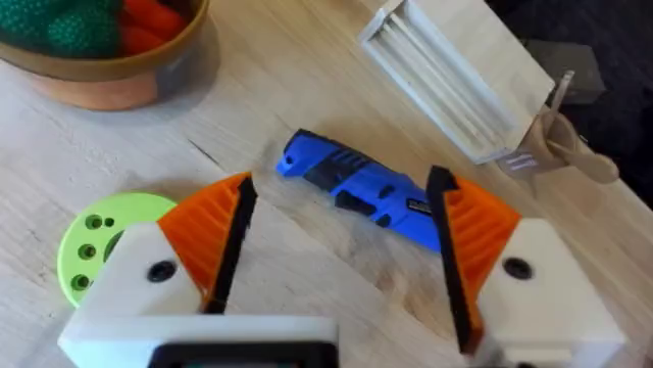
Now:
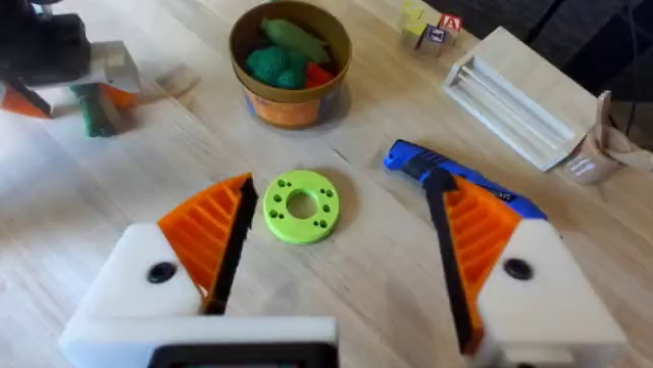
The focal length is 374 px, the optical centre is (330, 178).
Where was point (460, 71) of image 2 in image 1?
[387, 19]
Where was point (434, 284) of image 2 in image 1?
[348, 343]
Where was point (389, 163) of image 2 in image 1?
[286, 169]
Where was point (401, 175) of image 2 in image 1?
[303, 183]
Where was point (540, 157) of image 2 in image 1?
[476, 147]
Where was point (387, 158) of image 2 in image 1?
[282, 162]
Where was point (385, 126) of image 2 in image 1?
[276, 102]
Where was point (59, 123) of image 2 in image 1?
out of view
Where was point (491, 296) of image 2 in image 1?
on the gripper
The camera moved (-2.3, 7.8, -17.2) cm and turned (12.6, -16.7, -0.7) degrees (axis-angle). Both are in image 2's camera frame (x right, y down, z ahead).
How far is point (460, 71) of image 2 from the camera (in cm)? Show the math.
In image 1: (387, 19)
Lens distortion: small
With the camera's turn undone = (387, 19) rotated by (-12.6, 16.7, 0.7) degrees = (501, 101)
Shift in x = 501 - 460 = 41 px
Pixels from centre = 501 - 330 = 171 px
Depth = (focal length * move right - pixels from centre * move ahead) / shift = (374 * (-2.3) - 171 * (-17.2)) / 41 = (-860.2 - (-2941.2)) / 41 = 2081 / 41 = 50.8 cm
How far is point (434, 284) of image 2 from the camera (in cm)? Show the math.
In image 1: (348, 343)
Lens distortion: small
With the camera's turn undone = (348, 343) rotated by (-12.6, 16.7, 0.7) degrees = (471, 471)
Shift in y = 471 - 284 = 187 px
Pixels from centre = 471 - 178 = 293 px
Depth = (focal length * move down - pixels from centre * move ahead) / shift = (374 * 7.8 - 293 * (-17.2)) / 187 = (2917.2 - (-5039.6)) / 187 = 7956.8 / 187 = 42.5 cm
